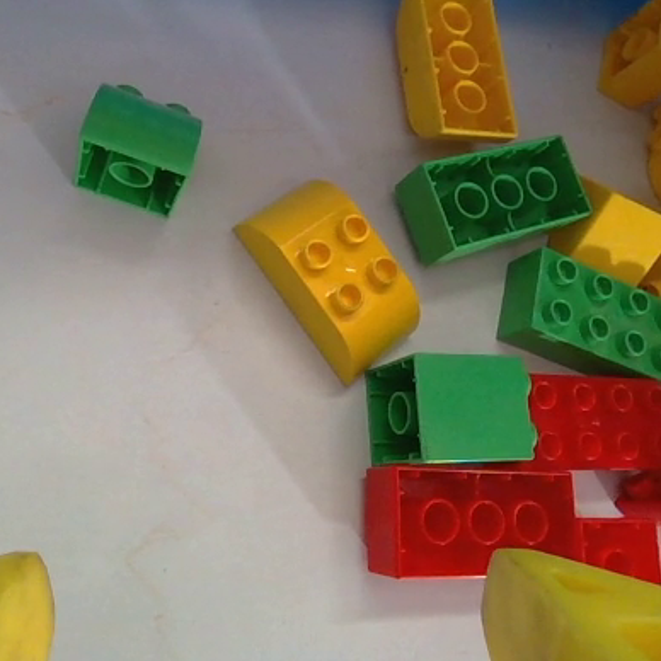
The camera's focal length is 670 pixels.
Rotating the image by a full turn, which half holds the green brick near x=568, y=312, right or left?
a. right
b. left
a. right
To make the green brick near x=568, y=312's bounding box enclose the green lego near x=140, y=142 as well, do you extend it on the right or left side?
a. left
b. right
a. left
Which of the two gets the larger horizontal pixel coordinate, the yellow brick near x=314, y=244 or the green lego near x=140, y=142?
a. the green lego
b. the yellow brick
b. the yellow brick
